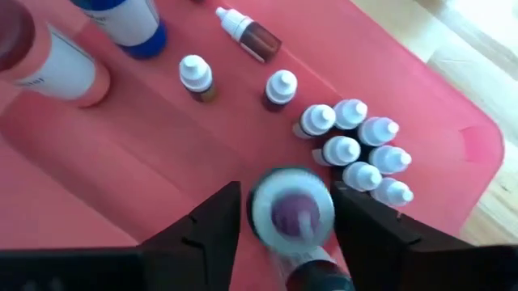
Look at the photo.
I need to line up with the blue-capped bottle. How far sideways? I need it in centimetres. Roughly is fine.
left by 8
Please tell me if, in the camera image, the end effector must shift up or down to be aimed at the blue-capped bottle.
up
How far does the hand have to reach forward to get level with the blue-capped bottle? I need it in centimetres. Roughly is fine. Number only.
5
